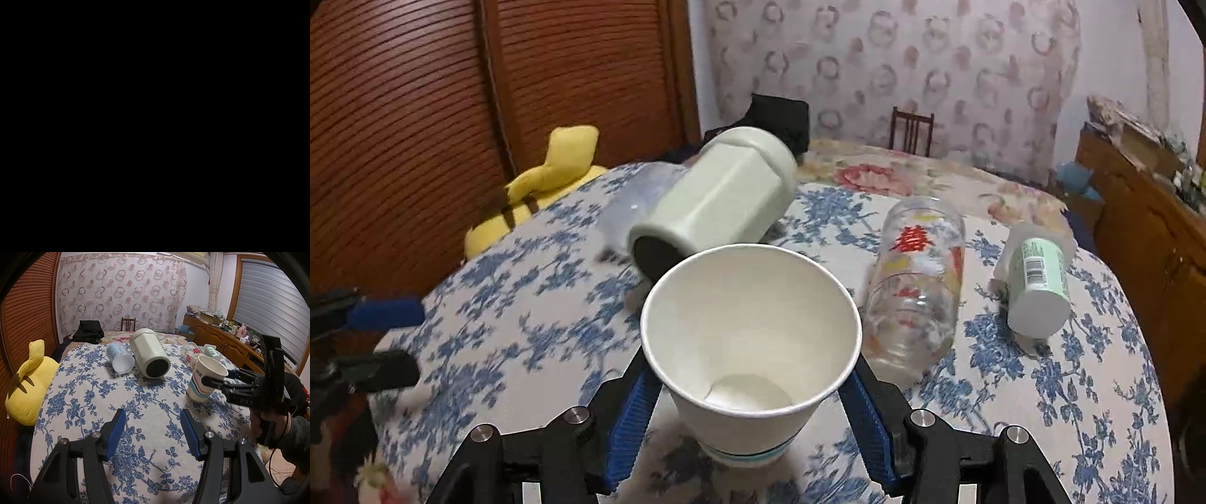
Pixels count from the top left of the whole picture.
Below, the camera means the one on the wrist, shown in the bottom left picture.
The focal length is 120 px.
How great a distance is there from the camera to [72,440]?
0.138m

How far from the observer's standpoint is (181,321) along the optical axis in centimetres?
217.1

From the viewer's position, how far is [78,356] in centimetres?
32.7

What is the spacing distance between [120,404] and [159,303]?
6.981 ft

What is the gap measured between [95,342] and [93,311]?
1.051 meters

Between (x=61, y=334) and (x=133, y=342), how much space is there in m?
2.149

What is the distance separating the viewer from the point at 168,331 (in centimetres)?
219.3

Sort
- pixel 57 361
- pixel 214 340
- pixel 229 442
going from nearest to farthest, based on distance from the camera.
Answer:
pixel 229 442
pixel 57 361
pixel 214 340

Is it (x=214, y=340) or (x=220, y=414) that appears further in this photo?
(x=214, y=340)

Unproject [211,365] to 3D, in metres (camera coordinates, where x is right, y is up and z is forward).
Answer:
(0.128, 0.035, 0.241)

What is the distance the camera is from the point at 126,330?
1962 millimetres

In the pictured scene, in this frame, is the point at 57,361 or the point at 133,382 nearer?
the point at 133,382

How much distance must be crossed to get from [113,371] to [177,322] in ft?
7.439

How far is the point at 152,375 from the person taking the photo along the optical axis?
275 mm

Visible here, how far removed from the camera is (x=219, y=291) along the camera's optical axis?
1.503m

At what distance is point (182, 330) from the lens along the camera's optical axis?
6.375ft

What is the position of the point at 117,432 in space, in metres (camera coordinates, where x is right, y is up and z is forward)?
(-0.031, -0.043, 0.091)
